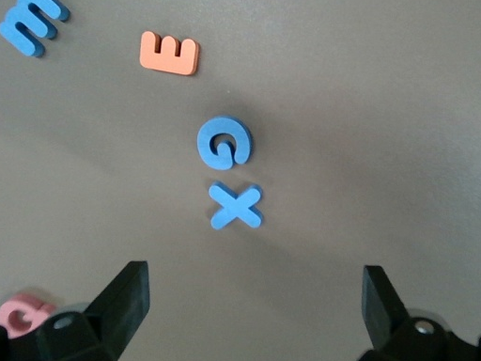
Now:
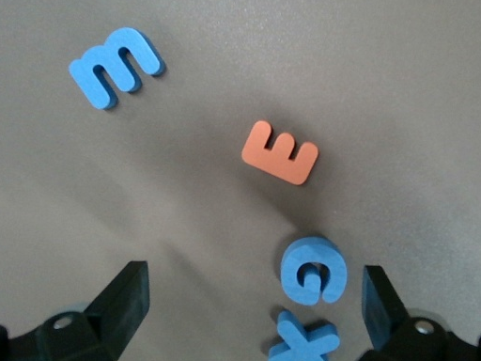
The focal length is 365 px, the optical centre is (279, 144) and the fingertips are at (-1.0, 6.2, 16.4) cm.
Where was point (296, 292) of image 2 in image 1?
[214, 161]
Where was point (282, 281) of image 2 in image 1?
[200, 154]
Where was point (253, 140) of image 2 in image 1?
[144, 48]
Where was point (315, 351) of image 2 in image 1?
[243, 205]
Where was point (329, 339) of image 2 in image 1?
[251, 193]
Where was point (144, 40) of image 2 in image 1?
out of view
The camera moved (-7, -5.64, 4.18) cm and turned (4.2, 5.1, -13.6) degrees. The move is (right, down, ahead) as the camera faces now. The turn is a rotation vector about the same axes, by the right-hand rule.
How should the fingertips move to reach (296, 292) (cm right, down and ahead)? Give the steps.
Same point in image 1: (214, 161)
Lens distortion: small
With the camera's turn undone = (214, 161) rotated by (-4.2, -5.1, 13.6) degrees = (174, 168)
Parallax in y = 168 − 292 = -124 px
Pixels from centre = 168 − 144 = 24 px
Depth = (focal length × move down − pixels from centre × move ahead) / parallax = (365 × (-5.64) − 24 × 4.18) / (-124) = (-2058.6 − 100.32) / (-124) = -2158.92 / (-124) = 17.4 cm
Right of the camera = (x − centre x) × depth / focal length = (296 − 279) × 17.4 / 365 = 0.8 cm
Down from the camera = (y − centre y) × depth / focal length = (292 − 144) × 17.4 / 365 = 7.1 cm
From the fingertips = (right, down, depth) − fingertips = (0.8, 7.1, 17.4) − (-1.0, 6.2, 16.4) = (1.8, 0.9, 1.0) cm
Is that point where the fingertips would close? maybe
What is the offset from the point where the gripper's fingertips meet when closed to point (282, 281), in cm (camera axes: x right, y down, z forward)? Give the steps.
Same point in image 1: (200, 154)
Lens distortion: small
With the camera's turn undone = (200, 154) rotated by (-4.2, -5.1, 13.6) degrees = (162, 158)
Parallax in y = 158 − 281 = -123 px
Pixels from centre = 158 − 144 = 14 px
Depth = (focal length × move down − pixels from centre × move ahead) / parallax = (365 × (-5.64) − 14 × 4.18) / (-123) = (-2058.6 − 58.52) / (-123) = -2117.12 / (-123) = 17.2 cm
Right of the camera = (x − centre x) × depth / focal length = (282 − 279) × 17.2 / 365 = 0.1 cm
Down from the camera = (y − centre y) × depth / focal length = (281 − 144) × 17.2 / 365 = 6.5 cm
From the fingertips = (right, down, depth) − fingertips = (0.1, 6.5, 17.2) − (-1.0, 6.2, 16.4) = (1.1, 0.3, 0.8) cm
Is that point where the fingertips would close? maybe
